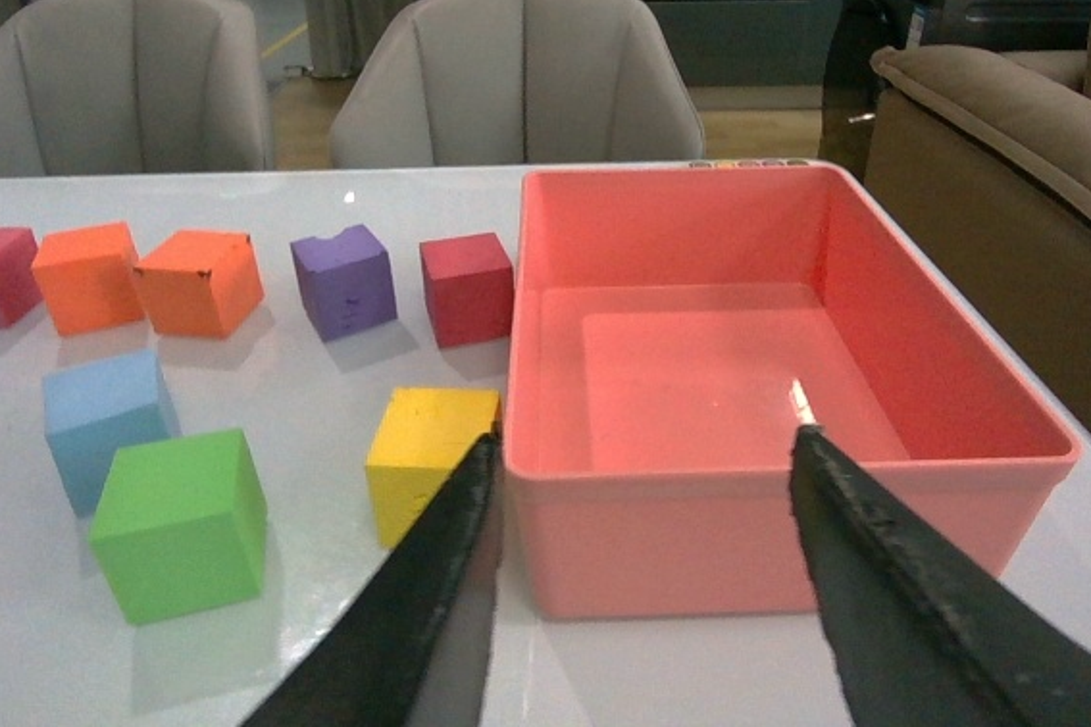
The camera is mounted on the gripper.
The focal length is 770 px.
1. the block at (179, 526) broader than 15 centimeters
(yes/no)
No.
